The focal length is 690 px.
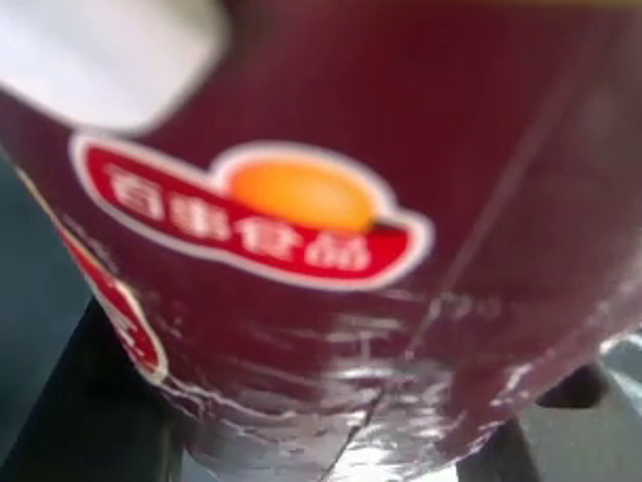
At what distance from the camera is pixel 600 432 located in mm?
83

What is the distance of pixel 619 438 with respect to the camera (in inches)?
3.23

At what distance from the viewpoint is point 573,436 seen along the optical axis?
8.2 centimetres

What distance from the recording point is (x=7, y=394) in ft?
0.849

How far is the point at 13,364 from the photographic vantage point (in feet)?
0.865

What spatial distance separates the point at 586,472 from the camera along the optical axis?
0.078m
